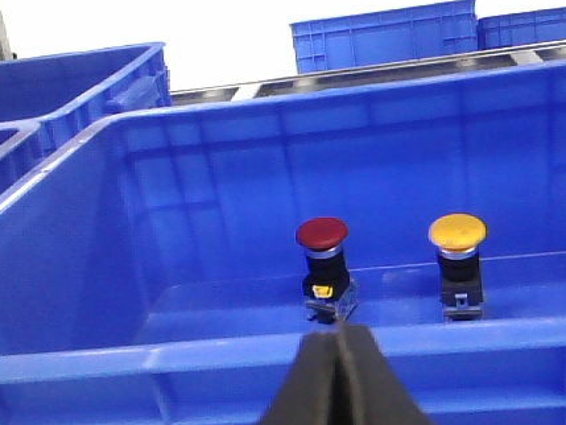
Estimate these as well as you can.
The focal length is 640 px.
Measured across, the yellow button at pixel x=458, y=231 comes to 3.8 cm.
